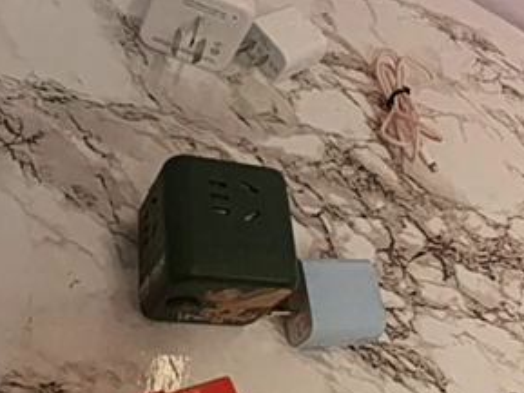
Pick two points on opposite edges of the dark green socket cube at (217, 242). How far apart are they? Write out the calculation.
Physical size ≈ 7.4 cm
Endpoints: (217, 160), (217, 323)
Size in the image = 323 − 160 = 163 px
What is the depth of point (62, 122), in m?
0.31
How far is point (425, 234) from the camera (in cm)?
36.4
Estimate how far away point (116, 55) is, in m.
0.35
